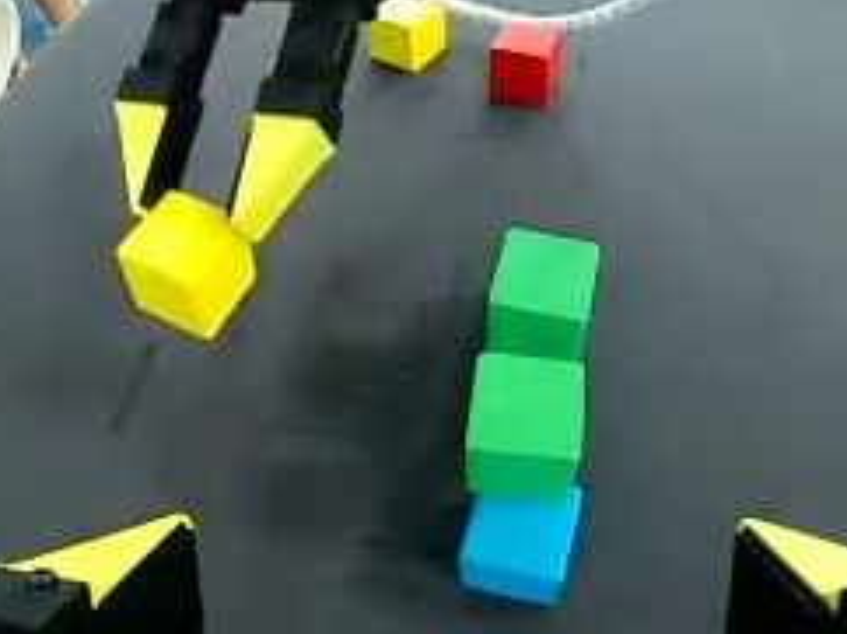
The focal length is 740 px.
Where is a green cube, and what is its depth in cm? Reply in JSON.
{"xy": [523, 422], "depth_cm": 19.4}
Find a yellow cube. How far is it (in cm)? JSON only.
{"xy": [190, 264], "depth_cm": 21.1}
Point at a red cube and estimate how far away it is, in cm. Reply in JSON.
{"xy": [533, 50], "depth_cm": 35.0}
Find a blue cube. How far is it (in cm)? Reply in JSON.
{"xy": [516, 551], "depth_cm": 19.7}
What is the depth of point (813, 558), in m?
0.09
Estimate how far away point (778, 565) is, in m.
0.09
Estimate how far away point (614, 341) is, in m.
0.28
